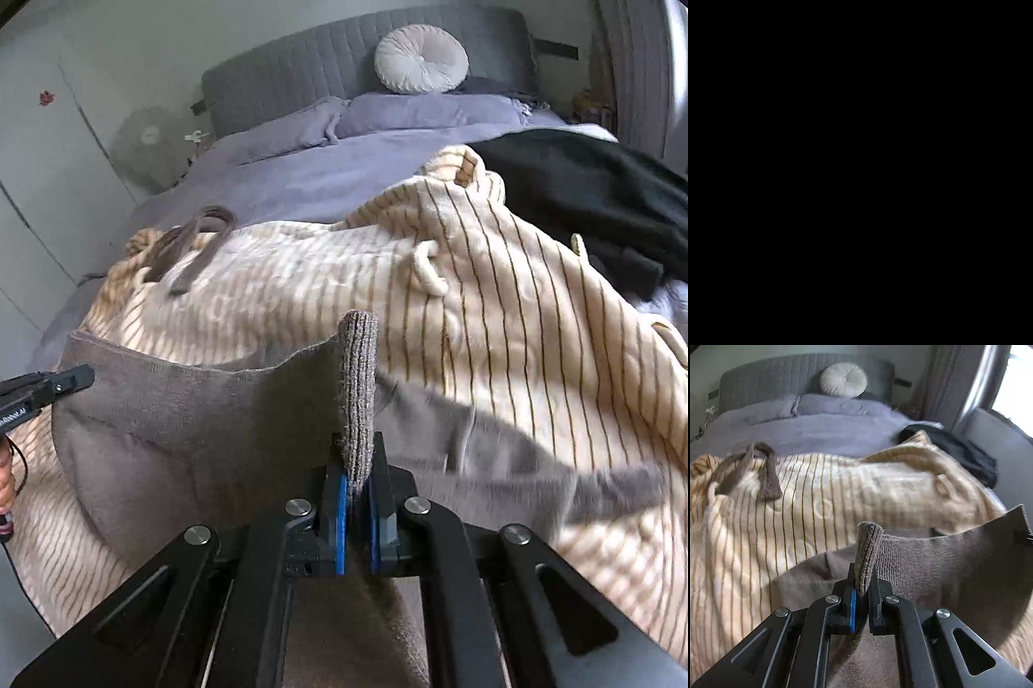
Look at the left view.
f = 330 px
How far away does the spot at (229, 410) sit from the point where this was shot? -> approx. 6.2in
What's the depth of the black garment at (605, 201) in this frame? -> approx. 11.8in
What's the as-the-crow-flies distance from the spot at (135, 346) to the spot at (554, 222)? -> approx. 26.0in
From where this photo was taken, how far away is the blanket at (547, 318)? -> approx. 10.1in
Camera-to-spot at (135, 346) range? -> approx. 18.8in
